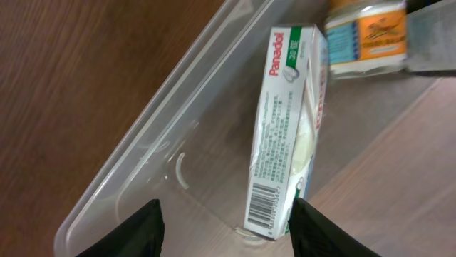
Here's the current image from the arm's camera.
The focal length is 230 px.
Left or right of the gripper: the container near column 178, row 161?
left
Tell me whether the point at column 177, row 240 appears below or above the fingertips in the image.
below
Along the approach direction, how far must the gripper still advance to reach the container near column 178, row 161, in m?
roughly 0.096 m
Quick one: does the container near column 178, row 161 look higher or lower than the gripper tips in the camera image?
higher
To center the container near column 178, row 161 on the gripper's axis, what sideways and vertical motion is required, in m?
left: 0.043 m / down: 0.041 m
